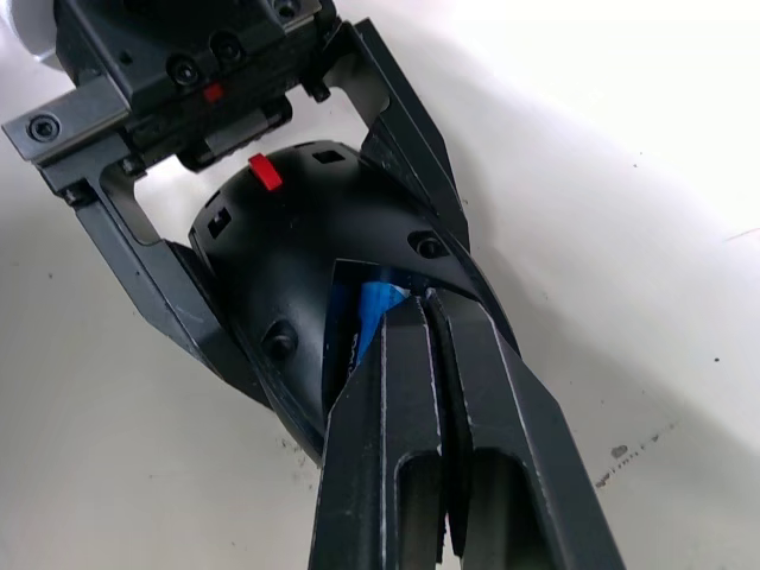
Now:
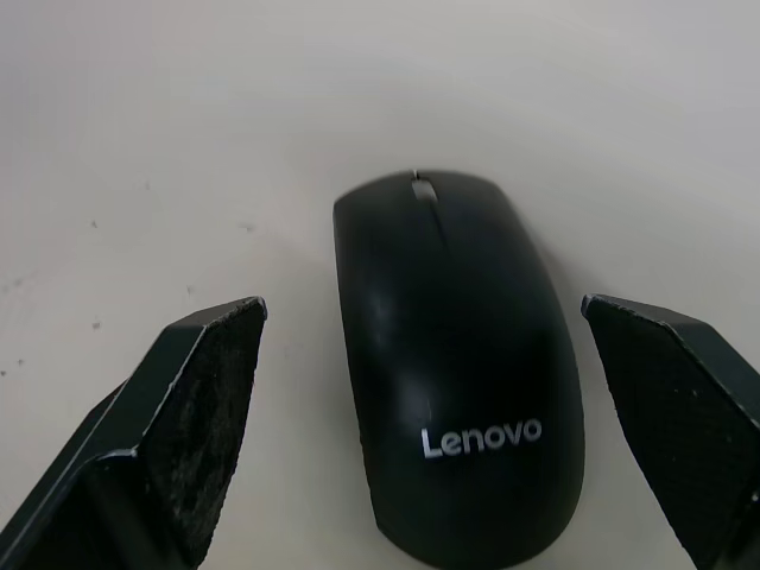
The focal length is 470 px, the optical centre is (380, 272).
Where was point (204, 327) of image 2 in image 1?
on the gripper
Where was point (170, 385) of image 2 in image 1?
on the gripper
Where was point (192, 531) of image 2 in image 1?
on the gripper
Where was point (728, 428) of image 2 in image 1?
on the gripper
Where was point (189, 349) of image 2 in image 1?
on the gripper
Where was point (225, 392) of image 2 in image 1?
on the gripper
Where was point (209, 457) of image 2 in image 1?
on the gripper
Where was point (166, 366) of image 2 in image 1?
on the gripper
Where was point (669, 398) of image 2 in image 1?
on the gripper
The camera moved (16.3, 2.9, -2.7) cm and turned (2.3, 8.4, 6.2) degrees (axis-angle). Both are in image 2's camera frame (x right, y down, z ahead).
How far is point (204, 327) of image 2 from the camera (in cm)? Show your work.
In image 1: it moves with the camera, so can't triangulate
Depth ≈ 7.1 cm
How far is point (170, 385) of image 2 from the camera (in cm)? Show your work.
In image 1: it moves with the camera, so can't triangulate
Depth ≈ 6.0 cm
